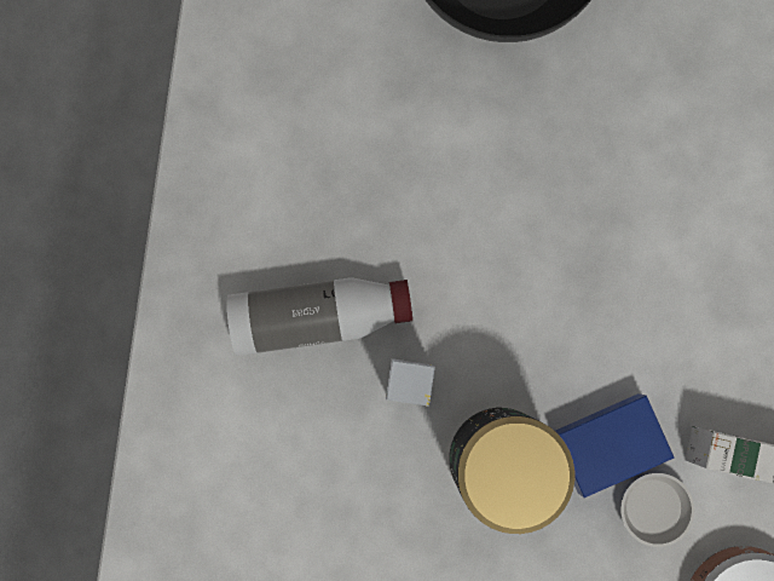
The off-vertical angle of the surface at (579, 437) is 90°.
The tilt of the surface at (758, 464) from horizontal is 0°.
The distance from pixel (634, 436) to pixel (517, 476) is 0.12 metres.
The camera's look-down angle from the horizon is 87°.
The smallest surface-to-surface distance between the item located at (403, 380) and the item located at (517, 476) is 0.03 metres.
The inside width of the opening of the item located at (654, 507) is 0.05 metres.
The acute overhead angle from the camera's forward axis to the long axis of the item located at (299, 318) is 82°.
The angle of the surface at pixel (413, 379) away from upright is 90°.
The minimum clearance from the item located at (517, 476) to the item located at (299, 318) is 0.08 metres.
